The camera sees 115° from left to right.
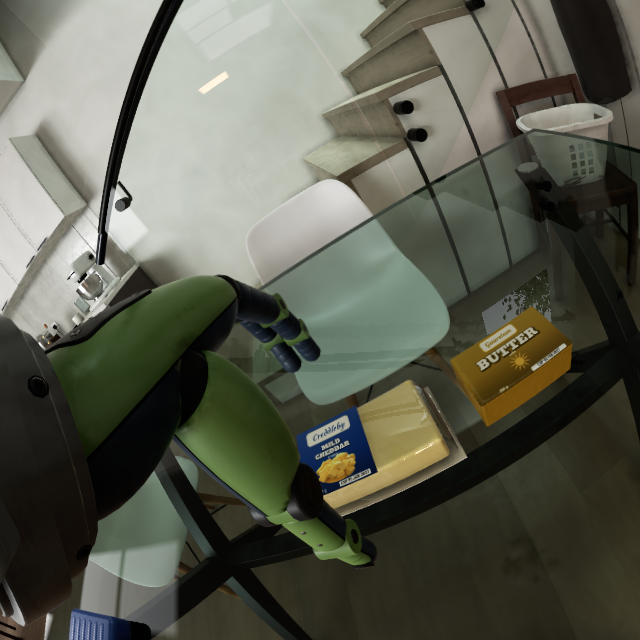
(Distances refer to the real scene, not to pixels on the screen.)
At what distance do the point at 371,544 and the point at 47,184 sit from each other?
246.3 centimetres

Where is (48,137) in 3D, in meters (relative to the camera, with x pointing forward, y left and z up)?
(1.431, 1.972, 1.326)

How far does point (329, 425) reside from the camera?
29.4 centimetres

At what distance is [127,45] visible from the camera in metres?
1.256

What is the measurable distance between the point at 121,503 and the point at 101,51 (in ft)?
8.567

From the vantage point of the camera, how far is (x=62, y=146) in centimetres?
150.6

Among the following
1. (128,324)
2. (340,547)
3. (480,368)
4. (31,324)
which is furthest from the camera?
(31,324)

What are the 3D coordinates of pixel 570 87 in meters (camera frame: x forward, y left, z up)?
(0.726, -0.983, 0.912)

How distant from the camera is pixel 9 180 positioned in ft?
4.128

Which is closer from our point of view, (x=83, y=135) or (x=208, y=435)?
(x=208, y=435)

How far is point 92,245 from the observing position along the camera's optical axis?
6.397 ft

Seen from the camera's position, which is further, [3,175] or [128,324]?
[3,175]

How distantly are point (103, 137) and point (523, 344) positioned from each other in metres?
2.483

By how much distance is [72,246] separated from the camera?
1909 mm

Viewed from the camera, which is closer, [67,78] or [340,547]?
[340,547]

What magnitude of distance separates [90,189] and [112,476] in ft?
8.305

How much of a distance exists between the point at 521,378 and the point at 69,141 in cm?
267.4

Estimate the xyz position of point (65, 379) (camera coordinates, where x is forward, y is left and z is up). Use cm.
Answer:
(4.6, 4.9, -1.1)

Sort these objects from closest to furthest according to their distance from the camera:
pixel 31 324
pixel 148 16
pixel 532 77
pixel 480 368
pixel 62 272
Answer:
pixel 480 368 → pixel 532 77 → pixel 148 16 → pixel 62 272 → pixel 31 324

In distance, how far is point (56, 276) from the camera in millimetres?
1994

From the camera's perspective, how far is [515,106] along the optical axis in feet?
3.058

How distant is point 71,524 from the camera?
3.2cm

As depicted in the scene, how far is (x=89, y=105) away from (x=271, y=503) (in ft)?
8.390
